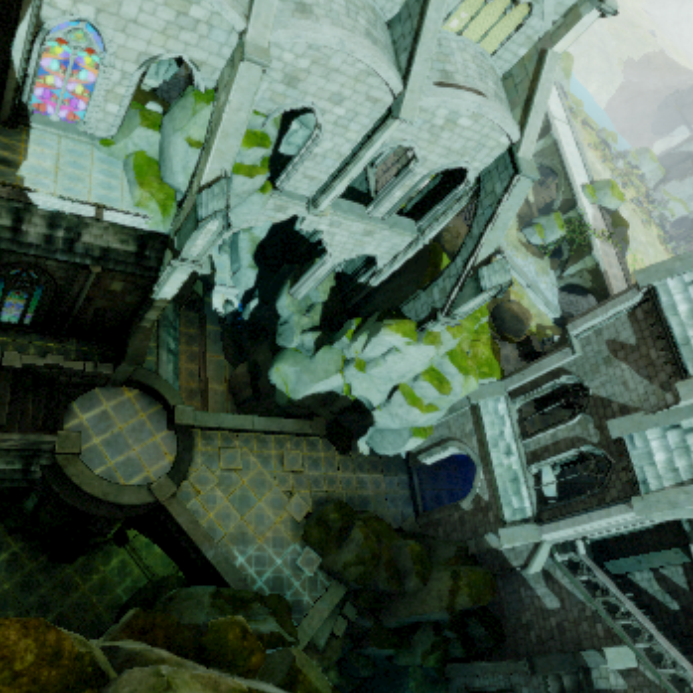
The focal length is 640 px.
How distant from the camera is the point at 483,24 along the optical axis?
2799 cm

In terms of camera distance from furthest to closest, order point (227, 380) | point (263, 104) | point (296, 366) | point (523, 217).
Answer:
point (523, 217) → point (227, 380) → point (296, 366) → point (263, 104)

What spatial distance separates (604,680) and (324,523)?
1330 cm

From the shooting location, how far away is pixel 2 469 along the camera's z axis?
24.7 metres

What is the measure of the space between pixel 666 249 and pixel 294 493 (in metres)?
66.3

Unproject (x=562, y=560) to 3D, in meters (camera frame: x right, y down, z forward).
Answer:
(9.50, 9.39, 28.15)

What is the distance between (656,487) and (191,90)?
868 inches

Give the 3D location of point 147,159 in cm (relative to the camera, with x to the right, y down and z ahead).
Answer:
(-703, -662, 2232)

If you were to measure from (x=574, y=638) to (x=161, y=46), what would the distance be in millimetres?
27512

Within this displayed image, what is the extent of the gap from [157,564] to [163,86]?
31340 mm

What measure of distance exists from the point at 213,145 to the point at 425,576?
68.0 ft

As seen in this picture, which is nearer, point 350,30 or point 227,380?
point 350,30

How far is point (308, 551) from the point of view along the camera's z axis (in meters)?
29.9

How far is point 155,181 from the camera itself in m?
22.2

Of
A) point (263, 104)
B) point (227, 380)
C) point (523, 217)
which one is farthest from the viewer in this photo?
point (523, 217)

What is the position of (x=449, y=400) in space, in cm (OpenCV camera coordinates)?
(497, 255, 3074)

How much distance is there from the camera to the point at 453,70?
23268mm

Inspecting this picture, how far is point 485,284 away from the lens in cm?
2588

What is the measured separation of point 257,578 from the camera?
92.6ft

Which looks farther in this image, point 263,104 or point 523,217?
point 523,217

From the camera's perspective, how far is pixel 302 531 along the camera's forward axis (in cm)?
3032

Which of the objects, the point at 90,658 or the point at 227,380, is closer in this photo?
the point at 90,658

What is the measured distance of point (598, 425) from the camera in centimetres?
2666
